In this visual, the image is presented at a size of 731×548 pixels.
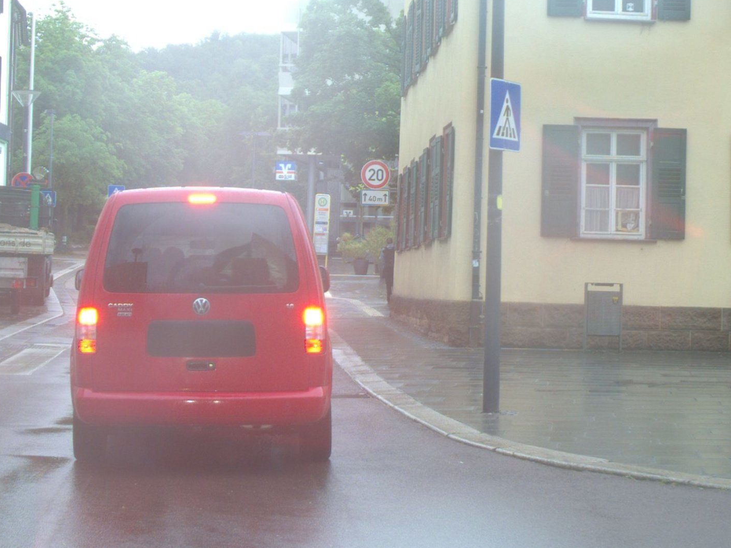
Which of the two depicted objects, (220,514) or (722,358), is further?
(722,358)

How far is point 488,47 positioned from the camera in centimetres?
2439

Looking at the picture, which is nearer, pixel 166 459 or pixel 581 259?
pixel 166 459

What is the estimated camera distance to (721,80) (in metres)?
24.6

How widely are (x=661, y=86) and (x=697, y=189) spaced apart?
1514 millimetres

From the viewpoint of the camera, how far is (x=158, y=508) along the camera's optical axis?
10.9m

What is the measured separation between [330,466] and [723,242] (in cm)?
1438

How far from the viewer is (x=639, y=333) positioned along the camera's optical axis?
24302 millimetres

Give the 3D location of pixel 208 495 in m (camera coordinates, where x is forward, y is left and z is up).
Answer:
(10.88, 0.97, -1.36)

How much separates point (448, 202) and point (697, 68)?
469 centimetres

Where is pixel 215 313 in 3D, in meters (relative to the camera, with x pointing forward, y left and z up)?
(11.04, 0.93, -0.24)

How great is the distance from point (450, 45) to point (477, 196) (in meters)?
5.13

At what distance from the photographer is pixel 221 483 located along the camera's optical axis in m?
11.1

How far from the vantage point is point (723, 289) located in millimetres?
24463

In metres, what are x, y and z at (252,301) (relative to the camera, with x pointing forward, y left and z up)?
(11.11, 0.71, -0.17)

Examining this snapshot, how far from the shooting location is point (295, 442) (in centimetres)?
1125

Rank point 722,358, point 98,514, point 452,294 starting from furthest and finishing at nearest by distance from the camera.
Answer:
point 452,294 → point 722,358 → point 98,514

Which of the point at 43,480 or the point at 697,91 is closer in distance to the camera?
the point at 43,480

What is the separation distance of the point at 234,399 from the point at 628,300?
13.3 meters

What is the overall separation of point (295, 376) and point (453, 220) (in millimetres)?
15779

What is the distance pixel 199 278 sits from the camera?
11.1m

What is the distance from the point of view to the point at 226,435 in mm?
11841

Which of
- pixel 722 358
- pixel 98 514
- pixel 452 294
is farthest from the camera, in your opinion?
pixel 452 294
